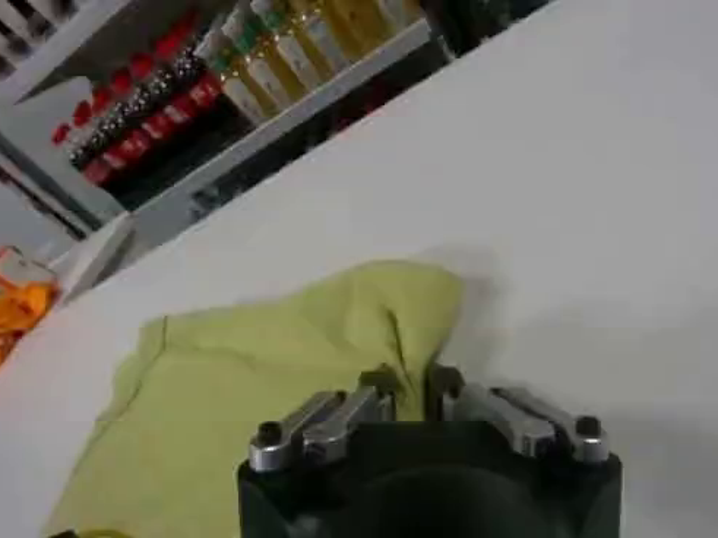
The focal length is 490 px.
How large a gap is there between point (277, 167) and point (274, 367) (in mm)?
1088

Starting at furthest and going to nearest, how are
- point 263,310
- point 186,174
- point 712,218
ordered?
point 186,174
point 263,310
point 712,218

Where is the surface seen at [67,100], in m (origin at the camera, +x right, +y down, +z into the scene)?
(-0.990, -0.576, 1.748)

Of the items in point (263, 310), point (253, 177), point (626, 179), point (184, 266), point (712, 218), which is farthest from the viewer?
point (253, 177)

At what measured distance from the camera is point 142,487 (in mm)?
298

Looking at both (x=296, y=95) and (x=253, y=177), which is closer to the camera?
(x=296, y=95)

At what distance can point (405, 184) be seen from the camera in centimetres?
36.9

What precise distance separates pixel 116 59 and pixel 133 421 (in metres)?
1.316

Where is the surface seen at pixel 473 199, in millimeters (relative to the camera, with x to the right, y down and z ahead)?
(73, -44, 304)

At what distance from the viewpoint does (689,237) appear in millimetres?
191

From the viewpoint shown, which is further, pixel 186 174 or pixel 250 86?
pixel 186 174

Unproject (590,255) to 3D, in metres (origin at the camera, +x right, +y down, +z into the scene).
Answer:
(0.108, -0.007, 0.217)

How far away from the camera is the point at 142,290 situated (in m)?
0.574

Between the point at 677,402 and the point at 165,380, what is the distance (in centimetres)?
32.3

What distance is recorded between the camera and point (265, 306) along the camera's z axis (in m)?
0.352

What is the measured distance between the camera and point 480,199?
300 mm

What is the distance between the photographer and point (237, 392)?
30.6cm

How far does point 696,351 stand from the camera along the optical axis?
0.159 meters

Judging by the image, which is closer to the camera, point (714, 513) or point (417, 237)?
point (714, 513)

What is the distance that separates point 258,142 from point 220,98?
0.397 ft

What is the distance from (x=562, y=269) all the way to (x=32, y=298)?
2.817ft

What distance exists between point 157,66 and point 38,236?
1.444 meters

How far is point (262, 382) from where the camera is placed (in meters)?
0.300
